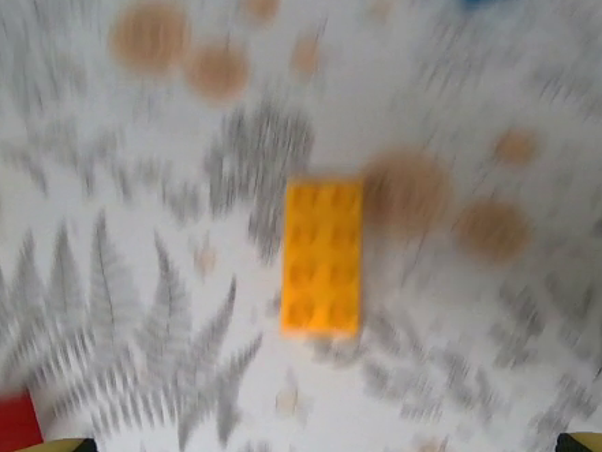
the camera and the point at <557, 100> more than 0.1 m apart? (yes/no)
Yes.

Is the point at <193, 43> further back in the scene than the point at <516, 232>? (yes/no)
Yes.

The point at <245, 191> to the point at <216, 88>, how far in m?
About 0.054 m.

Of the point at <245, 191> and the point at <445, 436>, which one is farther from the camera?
The point at <245, 191>.

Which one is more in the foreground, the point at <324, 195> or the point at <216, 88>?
The point at <324, 195>.

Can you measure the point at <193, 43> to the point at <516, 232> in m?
About 0.177 m.

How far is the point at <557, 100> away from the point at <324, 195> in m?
About 0.112 m.

